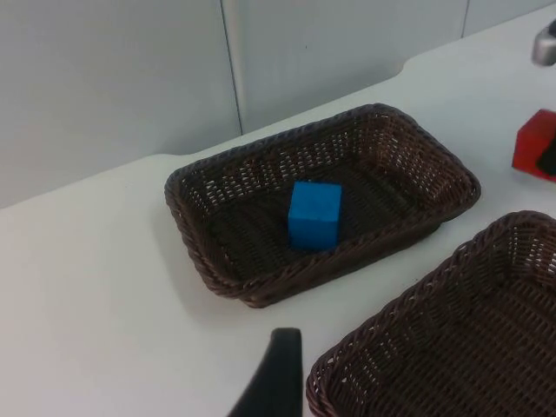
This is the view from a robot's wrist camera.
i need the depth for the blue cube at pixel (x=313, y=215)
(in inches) 20.5 inches.
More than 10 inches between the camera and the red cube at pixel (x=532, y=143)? Yep.
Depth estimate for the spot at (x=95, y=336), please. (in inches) 20.4 inches.
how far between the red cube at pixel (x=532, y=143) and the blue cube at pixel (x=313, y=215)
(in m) 0.226 meters.
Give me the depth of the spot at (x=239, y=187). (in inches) 23.8 inches.
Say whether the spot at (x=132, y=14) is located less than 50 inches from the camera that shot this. Yep.
